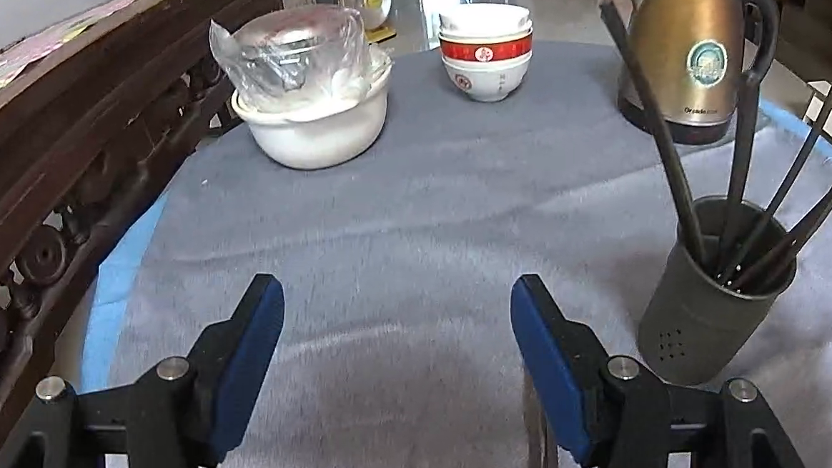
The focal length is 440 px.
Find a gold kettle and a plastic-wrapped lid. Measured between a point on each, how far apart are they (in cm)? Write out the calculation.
Gold kettle: pixel (686, 32), depth ≈ 36.1 cm
Plastic-wrapped lid: pixel (293, 58), depth ≈ 39.8 cm
Gap in the image plane ≈ 39.6 cm
Depth gap = 39.8 - 36.1 = 3.7 cm
Total distance = √(gap in the image plane² + depth gap²) = √(39.6² + 3.7²) = 39.8 cm
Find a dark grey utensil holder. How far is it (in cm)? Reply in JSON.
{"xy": [694, 326], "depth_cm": 18.8}
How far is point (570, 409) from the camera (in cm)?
7.0
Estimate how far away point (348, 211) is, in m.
0.408
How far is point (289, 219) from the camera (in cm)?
40.9
